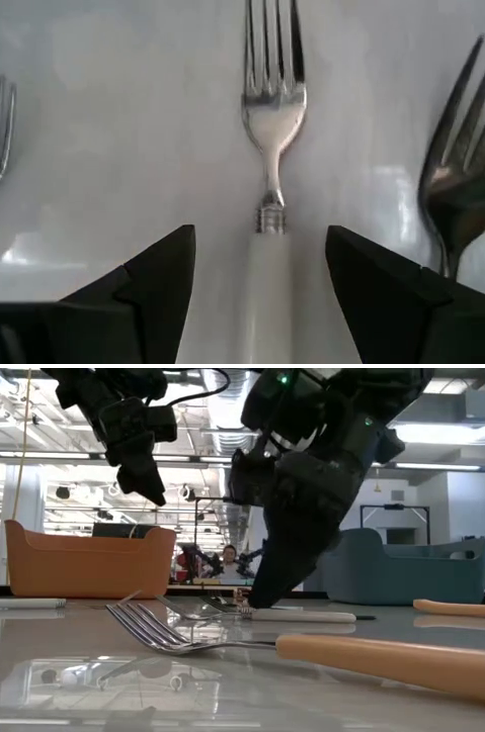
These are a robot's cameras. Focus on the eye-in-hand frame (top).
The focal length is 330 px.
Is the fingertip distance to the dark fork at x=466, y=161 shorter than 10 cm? yep
